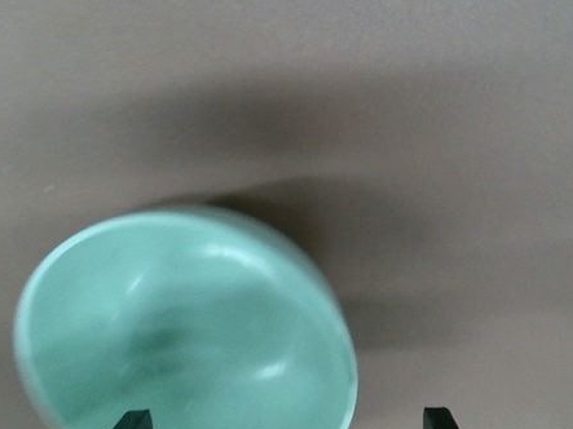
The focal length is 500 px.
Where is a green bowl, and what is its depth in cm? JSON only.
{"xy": [186, 314], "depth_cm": 23.5}
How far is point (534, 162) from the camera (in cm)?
19.7
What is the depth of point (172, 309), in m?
0.234
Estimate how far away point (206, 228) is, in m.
0.184
